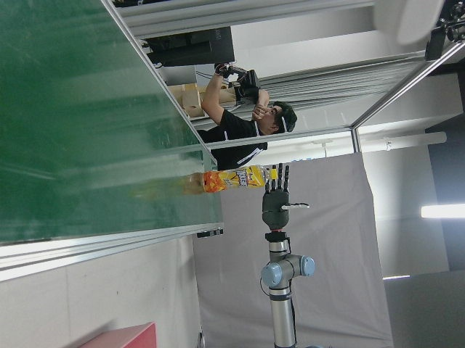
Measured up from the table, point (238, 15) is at 15.1 centimeters.
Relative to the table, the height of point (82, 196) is 0.0 centimeters.
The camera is 12.9 centimeters above the table.
